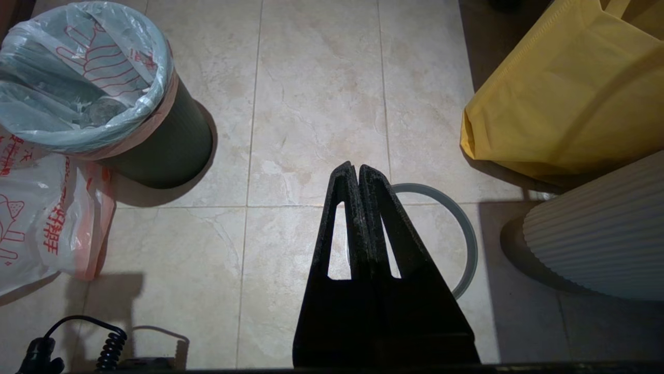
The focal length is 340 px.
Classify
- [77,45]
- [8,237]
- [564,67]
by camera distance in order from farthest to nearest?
[8,237] → [77,45] → [564,67]

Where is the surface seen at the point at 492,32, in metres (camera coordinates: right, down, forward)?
(0.393, -0.386, 0.817)

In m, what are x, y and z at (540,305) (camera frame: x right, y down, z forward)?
(0.398, 0.226, 0.635)

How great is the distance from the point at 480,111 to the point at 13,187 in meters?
0.896

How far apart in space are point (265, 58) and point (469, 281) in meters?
0.671

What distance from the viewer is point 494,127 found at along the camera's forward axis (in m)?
0.616

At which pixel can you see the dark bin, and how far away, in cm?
[173, 148], 59.4 cm

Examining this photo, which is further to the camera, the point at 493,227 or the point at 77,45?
the point at 493,227

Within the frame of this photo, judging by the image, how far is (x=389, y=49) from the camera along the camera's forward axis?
2.653 feet

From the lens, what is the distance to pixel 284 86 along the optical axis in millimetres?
781

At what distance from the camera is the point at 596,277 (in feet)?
1.593

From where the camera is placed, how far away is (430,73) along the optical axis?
2.585 feet

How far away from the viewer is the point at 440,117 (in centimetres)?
75.6

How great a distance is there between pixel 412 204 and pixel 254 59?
507 mm

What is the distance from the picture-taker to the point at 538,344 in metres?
0.613

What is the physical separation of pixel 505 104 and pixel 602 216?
0.242m

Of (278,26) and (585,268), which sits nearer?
(585,268)

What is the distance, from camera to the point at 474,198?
0.700m
